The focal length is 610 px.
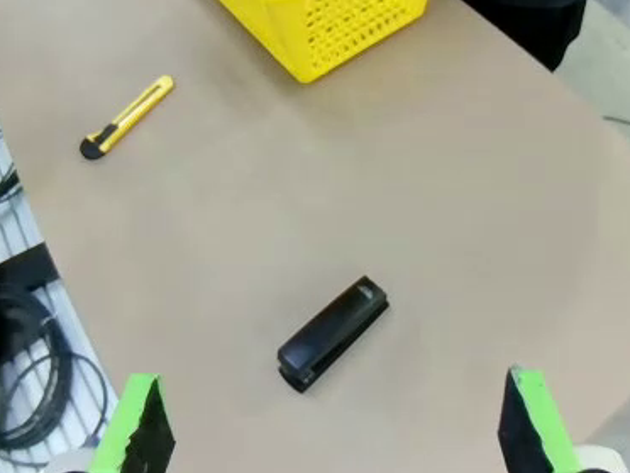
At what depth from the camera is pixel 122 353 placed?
599 mm

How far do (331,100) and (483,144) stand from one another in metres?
0.182

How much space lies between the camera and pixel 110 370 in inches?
23.28

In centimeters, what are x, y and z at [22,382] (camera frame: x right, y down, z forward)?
(-39.0, 19.9, 74.9)

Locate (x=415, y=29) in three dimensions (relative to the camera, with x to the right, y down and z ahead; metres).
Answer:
(0.125, -0.256, 0.730)

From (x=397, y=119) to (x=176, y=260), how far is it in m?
0.286

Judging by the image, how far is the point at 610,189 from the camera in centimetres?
60.3

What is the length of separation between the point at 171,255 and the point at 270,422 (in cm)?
20.6

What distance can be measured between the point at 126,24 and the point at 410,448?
665 millimetres

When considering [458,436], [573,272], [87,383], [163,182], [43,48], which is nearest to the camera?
[458,436]

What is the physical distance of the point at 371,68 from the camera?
0.712m

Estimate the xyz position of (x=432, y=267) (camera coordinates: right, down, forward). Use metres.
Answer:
(0.115, 0.030, 0.595)

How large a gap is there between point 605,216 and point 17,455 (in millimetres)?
758

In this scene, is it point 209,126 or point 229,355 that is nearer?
point 229,355

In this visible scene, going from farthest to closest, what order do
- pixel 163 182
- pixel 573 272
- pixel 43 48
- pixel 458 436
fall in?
pixel 43 48 → pixel 163 182 → pixel 573 272 → pixel 458 436

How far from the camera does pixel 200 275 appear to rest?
62.5 cm

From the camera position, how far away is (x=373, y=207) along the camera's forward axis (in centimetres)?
63.2

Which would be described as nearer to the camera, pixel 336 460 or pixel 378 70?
pixel 336 460

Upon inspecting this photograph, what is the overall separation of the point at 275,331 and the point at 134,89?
37.5 cm

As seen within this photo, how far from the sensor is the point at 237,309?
60.3cm

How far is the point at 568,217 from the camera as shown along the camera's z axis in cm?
59.7

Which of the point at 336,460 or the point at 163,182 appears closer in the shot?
the point at 336,460

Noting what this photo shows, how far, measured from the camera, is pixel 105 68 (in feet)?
2.546
